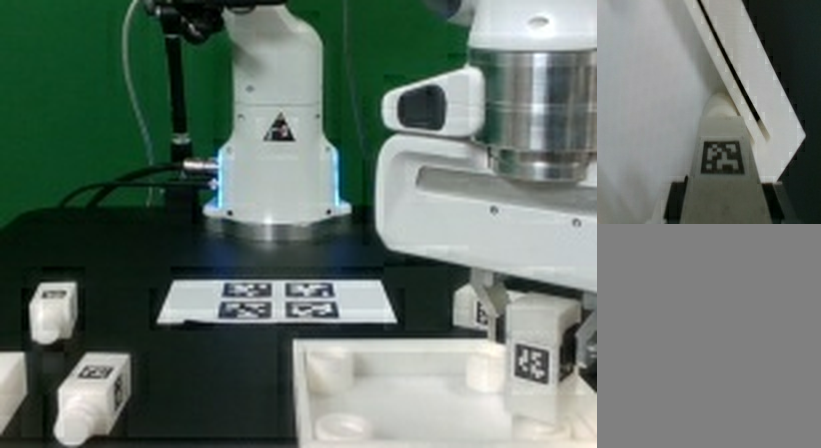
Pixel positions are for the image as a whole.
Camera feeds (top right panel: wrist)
- the surface at (622, 201) behind the surface at (773, 144) (depth): 1.4 inches
- estimated depth of the surface at (630, 84): 5.7 inches
- camera depth of the surface at (681, 91): 5.7 inches
- depth of the surface at (655, 106): 5.8 inches
- camera depth of the surface at (690, 109): 5.8 inches
- the surface at (642, 165) depth from viewpoint: 6.2 inches
